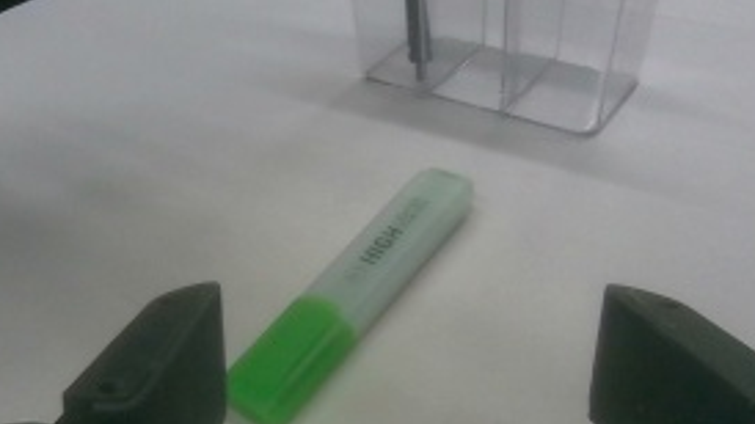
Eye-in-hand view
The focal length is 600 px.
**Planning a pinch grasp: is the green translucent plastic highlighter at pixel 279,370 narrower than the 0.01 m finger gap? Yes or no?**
no

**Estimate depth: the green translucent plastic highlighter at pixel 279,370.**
7.0 in

